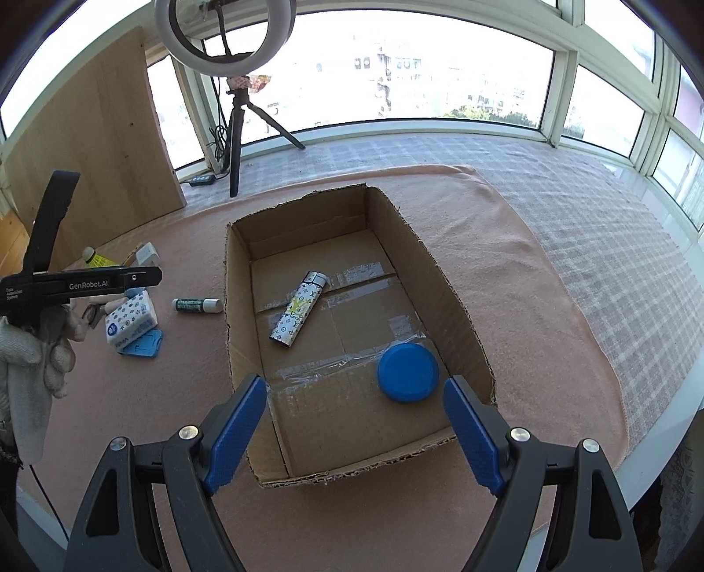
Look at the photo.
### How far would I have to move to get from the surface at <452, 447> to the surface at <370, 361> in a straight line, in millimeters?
100 millimeters

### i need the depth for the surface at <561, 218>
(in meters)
0.331 meters

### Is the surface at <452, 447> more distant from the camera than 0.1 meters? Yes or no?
yes

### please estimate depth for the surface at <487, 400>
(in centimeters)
15.6 centimeters

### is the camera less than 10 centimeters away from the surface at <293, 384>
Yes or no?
no

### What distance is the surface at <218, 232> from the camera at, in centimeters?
34.8 centimeters

